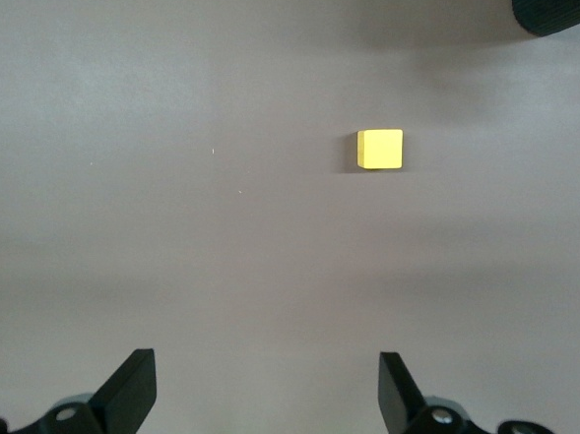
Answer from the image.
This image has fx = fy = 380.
- What is the distance between the camera and the spot at [499, 266], in millimetres?
- Around 569 mm.
- what is distance of the spot at [150, 163] to the camera
Give it in millimetres.
- Around 542 mm.
- Which has the larger distance to the camera, the spot at [522, 134] or the spot at [64, 423]?
- The spot at [522, 134].
- distance camera the spot at [357, 352]
Give it in millimetres.
- Around 598 mm.
- Please report the distance between the lens and the spot at [114, 289]. Give it in millimetres.
- Around 580 mm.
- depth from camera for the spot at [283, 166]
Give it in millimetres.
- Around 541 mm.
- Tell me the distance between the spot at [64, 423] and the spot at [283, 166]. Give it in millimetres.
- Around 459 mm.
